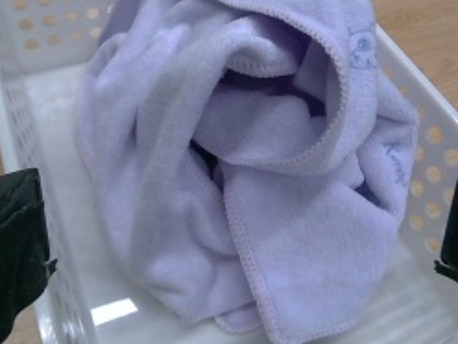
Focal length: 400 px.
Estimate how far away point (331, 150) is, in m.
0.163
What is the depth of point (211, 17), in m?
0.197
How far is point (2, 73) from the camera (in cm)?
19.7
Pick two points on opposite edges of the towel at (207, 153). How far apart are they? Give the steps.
Physical size ≈ 18.7 cm
Edges: (81, 152), (412, 156)
Size in pixels = √((412 - 81)² + (156 - 152)²) = 331 px
